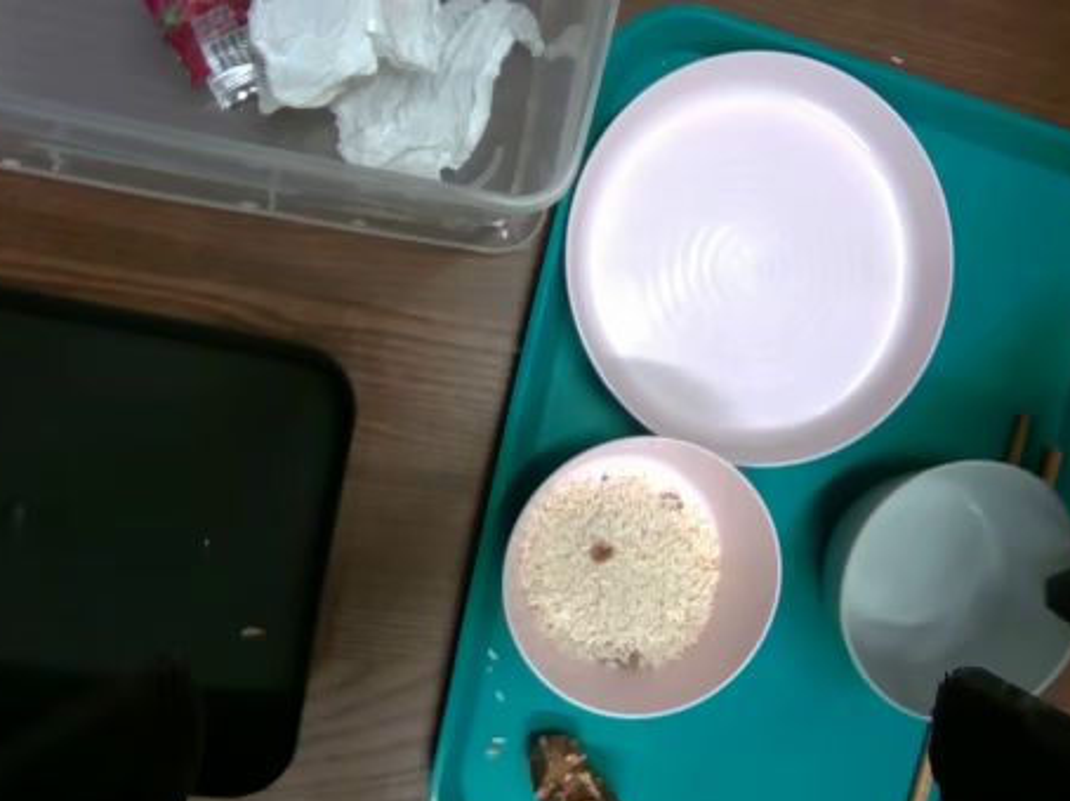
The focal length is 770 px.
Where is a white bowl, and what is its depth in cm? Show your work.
Location: (628, 693)
Opposite edges: (540, 679), (741, 477)
Span in the image = √((741 − 540)² + (679 − 477)²) = 285 px
True span ≈ 12.2 cm
Depth = focal length × true span ÷ span in the image = 770 × 12.2 ÷ 285 = 33.0 cm
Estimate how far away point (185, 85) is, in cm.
31.6
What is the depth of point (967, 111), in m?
0.368
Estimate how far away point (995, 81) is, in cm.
38.6
